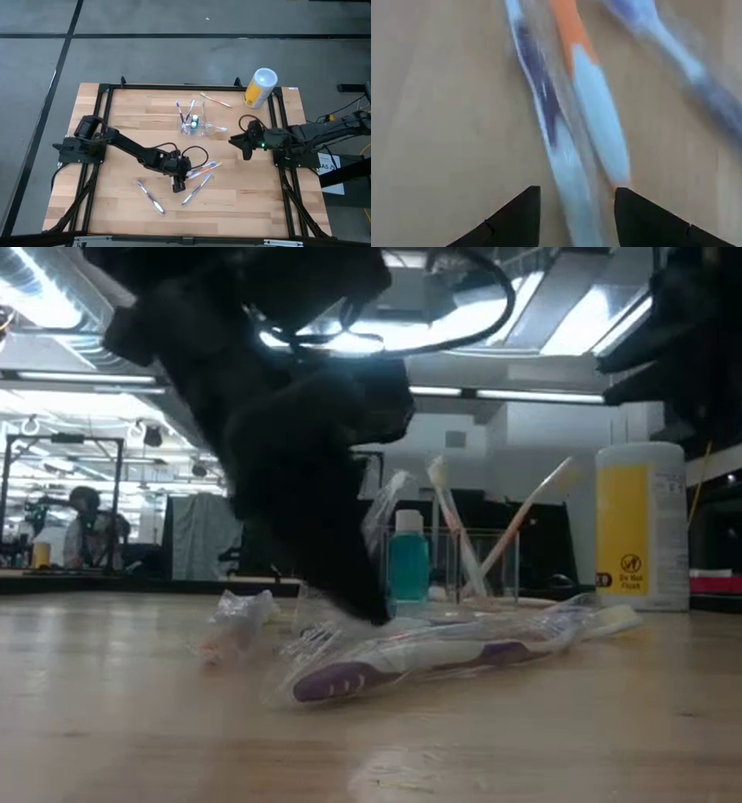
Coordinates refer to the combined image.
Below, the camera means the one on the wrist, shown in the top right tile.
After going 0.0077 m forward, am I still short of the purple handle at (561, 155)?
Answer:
Yes.
